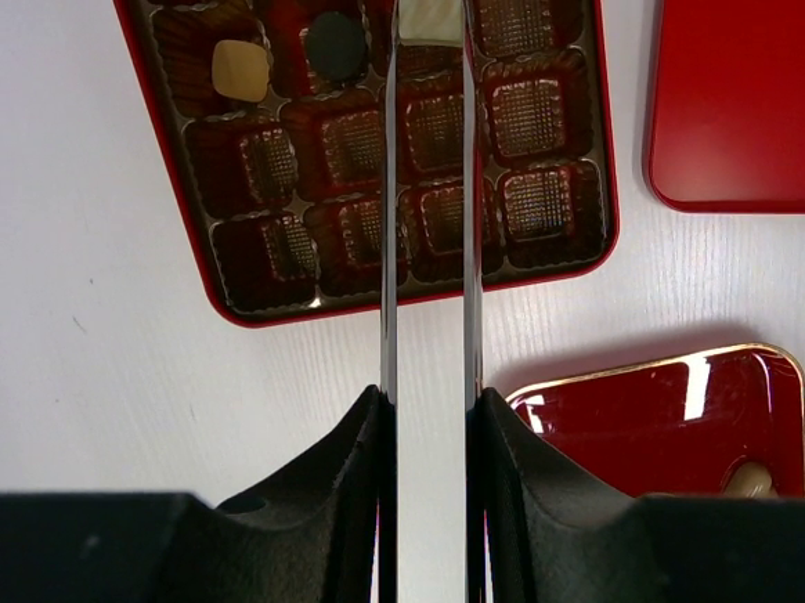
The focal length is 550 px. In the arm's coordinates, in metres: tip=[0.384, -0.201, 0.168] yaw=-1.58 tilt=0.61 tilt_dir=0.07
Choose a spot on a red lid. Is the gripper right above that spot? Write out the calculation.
Red lid: at (769, 125)
Going straight down, the gripper lands at: (450, 294)
Error right in the picture ≈ 0.151 m
Error up in the picture ≈ 0.086 m
Picture right, in the arm's axes = (cos(yaw), sin(yaw)) = (cos(-1.58), sin(-1.58)) = (-0.009, -1.000)
Picture up, in the arm's axes = (-sin(yaw), cos(yaw)) = (1.000, -0.009)
Move = error right × picture right + error up × picture up = 0.151 × (-0.009, -1.000) + 0.086 × (1.000, -0.009) = (0.085, -0.152) m
New position = tip + move = (0.384, -0.201) + (0.085, -0.152) = (0.469, -0.353) m
Length of the move = √(0.085² + (-0.152)²) = 0.174 m
Lined up (within 0.02 m)? 0.174 ≥ 0.02, so no
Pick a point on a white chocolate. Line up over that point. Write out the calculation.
White chocolate: at (241, 68)
Going straight down, the gripper lands at: (450, 294)
Error right in the picture ≈ -0.095 m
Error up in the picture ≈ 0.109 m
Picture right, in the arm's axes = (cos(yaw), sin(yaw)) = (cos(-1.58), sin(-1.58)) = (-0.009, -1.000)
Picture up, in the arm's axes = (-sin(yaw), cos(yaw)) = (1.000, -0.009)
Move = error right × picture right + error up × picture up = -0.095 × (-0.009, -1.000) + 0.109 × (1.000, -0.009) = (0.110, 0.094) m
New position = tip + move = (0.384, -0.201) + (0.110, 0.094) = (0.494, -0.107) m
Length of the move = √(0.110² + 0.094²) = 0.145 m
Lined up before moving (within 0.02 m)? 0.145 ≥ 0.02, so no
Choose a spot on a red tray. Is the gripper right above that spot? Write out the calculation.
Red tray: at (671, 425)
Going straight down, the gripper lands at: (450, 294)
Error right in the picture ≈ 0.127 m
Error up in the picture ≈ -0.074 m
Picture right, in the arm's axes = (cos(yaw), sin(yaw)) = (cos(-1.58), sin(-1.58)) = (-0.009, -1.000)
Picture up, in the arm's axes = (-sin(yaw), cos(yaw)) = (1.000, -0.009)
Move = error right × picture right + error up × picture up = 0.127 × (-0.009, -1.000) + (-0.074) × (1.000, -0.009) = (-0.075, -0.126) m
New position = tip + move = (0.384, -0.201) + (-0.075, -0.126) = (0.309, -0.327) m
Length of the move = √((-0.075)² + (-0.126)²) = 0.147 m
Lined up (within 0.02 m)? 0.147 ≥ 0.02, so no
